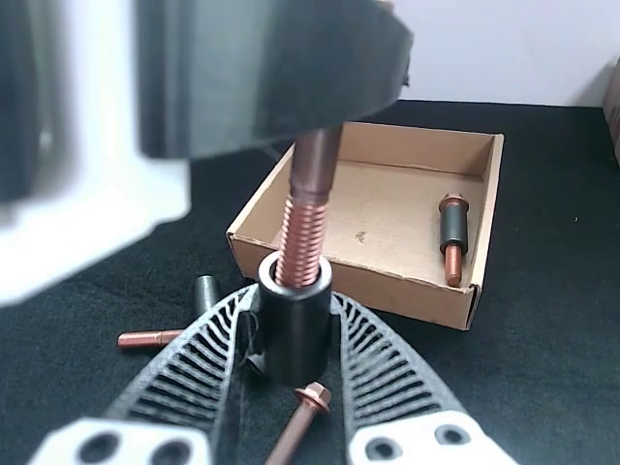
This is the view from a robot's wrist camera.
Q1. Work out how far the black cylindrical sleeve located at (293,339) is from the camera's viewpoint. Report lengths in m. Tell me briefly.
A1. Along the camera's viewing axis, the black cylindrical sleeve located at (293,339) is 0.119 m out.

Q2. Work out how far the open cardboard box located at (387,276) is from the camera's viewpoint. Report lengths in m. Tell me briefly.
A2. Along the camera's viewing axis, the open cardboard box located at (387,276) is 0.251 m out.

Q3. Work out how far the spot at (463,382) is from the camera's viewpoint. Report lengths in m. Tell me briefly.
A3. Along the camera's viewing axis, the spot at (463,382) is 0.247 m out.

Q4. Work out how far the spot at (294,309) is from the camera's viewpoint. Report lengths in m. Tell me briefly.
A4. Along the camera's viewing axis, the spot at (294,309) is 0.113 m out.

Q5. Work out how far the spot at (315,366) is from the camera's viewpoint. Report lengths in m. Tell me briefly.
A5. Along the camera's viewing axis, the spot at (315,366) is 0.128 m out.

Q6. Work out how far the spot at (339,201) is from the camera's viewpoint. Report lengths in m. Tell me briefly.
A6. Along the camera's viewing axis, the spot at (339,201) is 0.363 m out.

